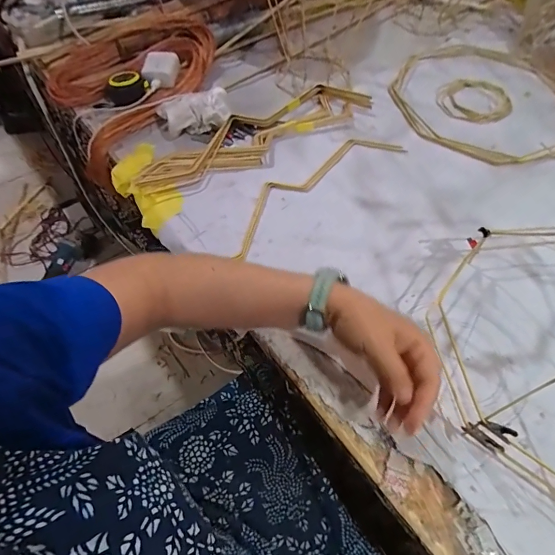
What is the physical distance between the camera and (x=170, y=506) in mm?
265

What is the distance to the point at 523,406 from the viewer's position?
40.8 centimetres

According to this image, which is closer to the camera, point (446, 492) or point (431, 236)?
point (446, 492)

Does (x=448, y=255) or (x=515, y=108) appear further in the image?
(x=515, y=108)

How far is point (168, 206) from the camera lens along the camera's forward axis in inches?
21.50

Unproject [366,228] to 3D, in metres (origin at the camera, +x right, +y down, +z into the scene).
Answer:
(0.124, -0.066, 0.541)

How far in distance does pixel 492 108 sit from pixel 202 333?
36.30 inches

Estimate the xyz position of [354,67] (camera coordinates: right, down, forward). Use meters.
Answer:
(0.147, -0.403, 0.773)

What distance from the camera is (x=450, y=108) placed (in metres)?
0.716

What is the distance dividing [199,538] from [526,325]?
441 mm

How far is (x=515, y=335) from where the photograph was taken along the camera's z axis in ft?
1.521

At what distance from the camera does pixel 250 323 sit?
1.333 ft

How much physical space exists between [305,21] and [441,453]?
0.848 metres

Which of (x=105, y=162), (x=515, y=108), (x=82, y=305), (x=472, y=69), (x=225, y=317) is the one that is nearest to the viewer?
(x=82, y=305)

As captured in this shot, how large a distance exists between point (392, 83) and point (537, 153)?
0.932 ft

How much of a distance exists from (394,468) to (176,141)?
573 millimetres

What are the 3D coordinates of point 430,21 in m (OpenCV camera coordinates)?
(0.329, -0.546, 0.871)

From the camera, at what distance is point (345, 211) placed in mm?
554

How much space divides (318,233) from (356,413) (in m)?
0.244

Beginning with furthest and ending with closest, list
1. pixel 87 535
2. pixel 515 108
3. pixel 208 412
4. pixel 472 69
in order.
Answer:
pixel 472 69 → pixel 515 108 → pixel 208 412 → pixel 87 535

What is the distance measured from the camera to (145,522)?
24.1 centimetres

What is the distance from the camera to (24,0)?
2.612 feet

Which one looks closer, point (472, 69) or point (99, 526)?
point (99, 526)
